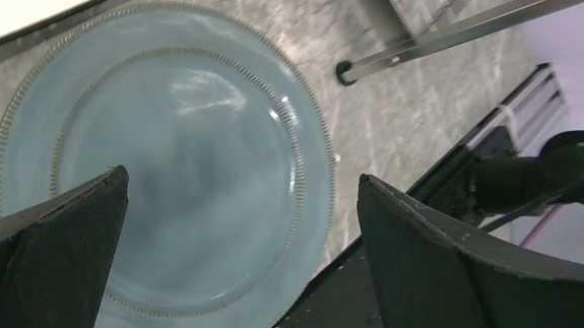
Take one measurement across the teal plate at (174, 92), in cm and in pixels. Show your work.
Actual size ≈ 21.7 cm
Edge pixels: (66, 38), (274, 321)
Size in the image = sqrt((274 - 66)^2 + (321 - 38)^2) = 351 px
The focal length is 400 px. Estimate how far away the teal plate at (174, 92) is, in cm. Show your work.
Distance from the camera = focal length * actual size / size in the image = 400 * 21.7 / 351 = 24.7 cm
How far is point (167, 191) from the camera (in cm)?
25.1
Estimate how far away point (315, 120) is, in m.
0.305
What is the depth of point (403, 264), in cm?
10.1
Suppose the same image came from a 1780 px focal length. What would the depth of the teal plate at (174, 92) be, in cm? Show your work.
Distance from the camera = focal length * actual size / size in the image = 1780 * 21.7 / 351 = 110.0 cm
